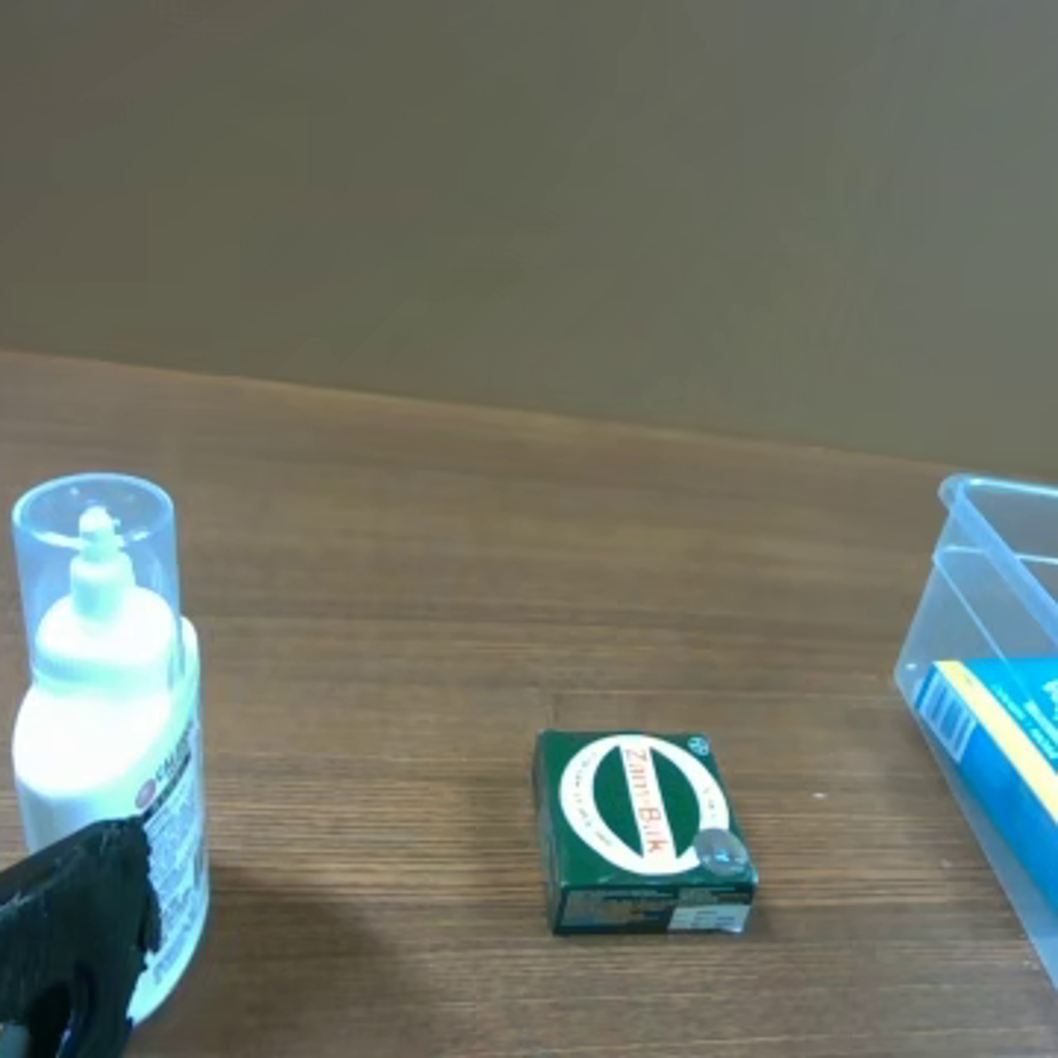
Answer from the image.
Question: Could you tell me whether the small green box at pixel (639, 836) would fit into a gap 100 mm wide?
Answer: Yes.

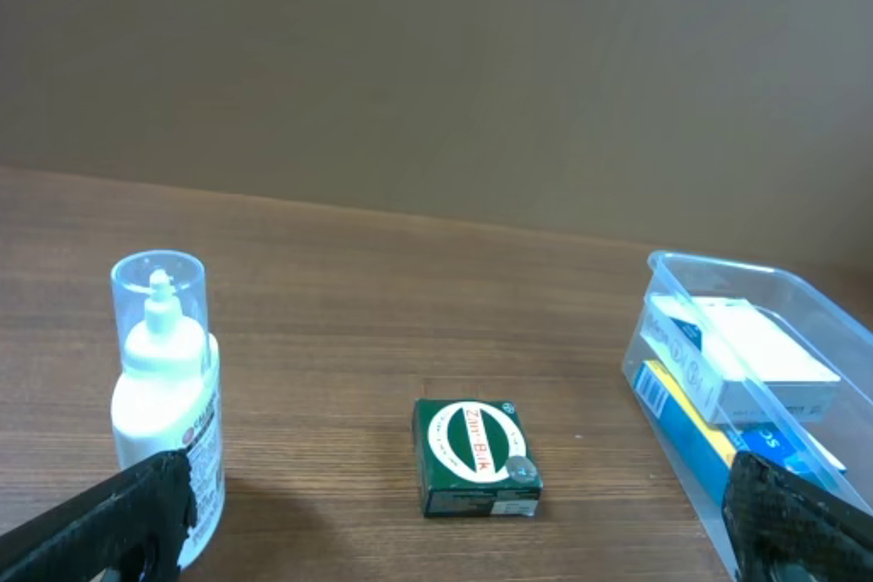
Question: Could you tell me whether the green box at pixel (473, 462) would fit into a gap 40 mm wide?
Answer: No.

